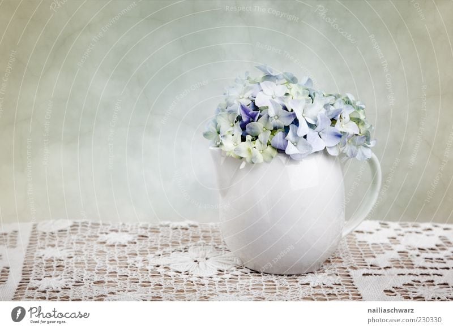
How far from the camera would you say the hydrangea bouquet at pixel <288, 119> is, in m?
0.662 meters.
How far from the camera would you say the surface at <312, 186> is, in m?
0.673 meters.
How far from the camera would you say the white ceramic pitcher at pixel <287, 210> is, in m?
0.669 meters.
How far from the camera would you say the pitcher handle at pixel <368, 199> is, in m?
0.723 meters.
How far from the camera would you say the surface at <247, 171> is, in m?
0.676 meters.
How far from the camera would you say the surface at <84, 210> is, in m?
0.920 meters.
